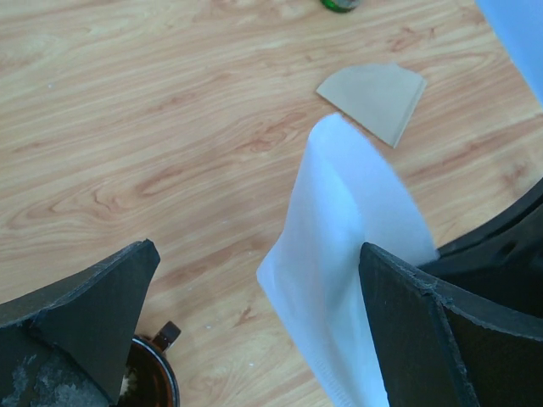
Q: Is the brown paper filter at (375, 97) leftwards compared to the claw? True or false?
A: false
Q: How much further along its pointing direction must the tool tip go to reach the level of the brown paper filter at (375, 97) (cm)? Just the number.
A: 31.0
